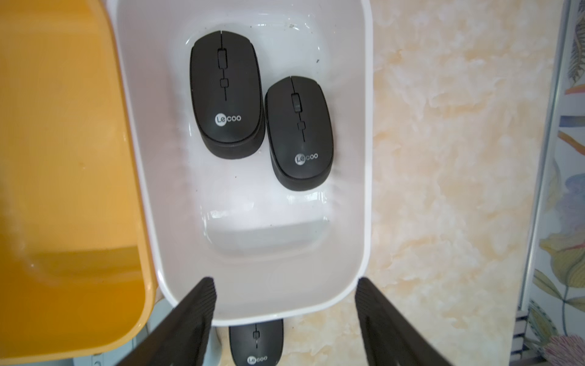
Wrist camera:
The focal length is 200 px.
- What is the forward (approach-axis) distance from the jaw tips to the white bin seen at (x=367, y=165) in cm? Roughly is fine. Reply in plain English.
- Ignoring sideways offset, the white bin seen at (x=367, y=165) is ahead of the fingertips along the approach axis by 8 cm.
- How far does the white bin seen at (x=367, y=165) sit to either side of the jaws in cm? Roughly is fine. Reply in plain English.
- Taken left-right from the claw, the white bin seen at (x=367, y=165) is located 6 cm right.
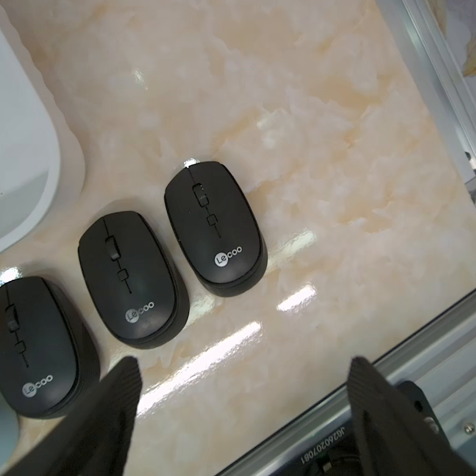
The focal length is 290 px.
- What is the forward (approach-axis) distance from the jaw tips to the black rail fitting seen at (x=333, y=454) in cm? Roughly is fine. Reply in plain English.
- Ignoring sideways offset, the black rail fitting seen at (x=333, y=454) is ahead of the fingertips along the approach axis by 7 cm.
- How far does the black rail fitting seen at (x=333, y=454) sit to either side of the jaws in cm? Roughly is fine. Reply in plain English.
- Taken left-right from the claw, the black rail fitting seen at (x=333, y=454) is located 7 cm right.
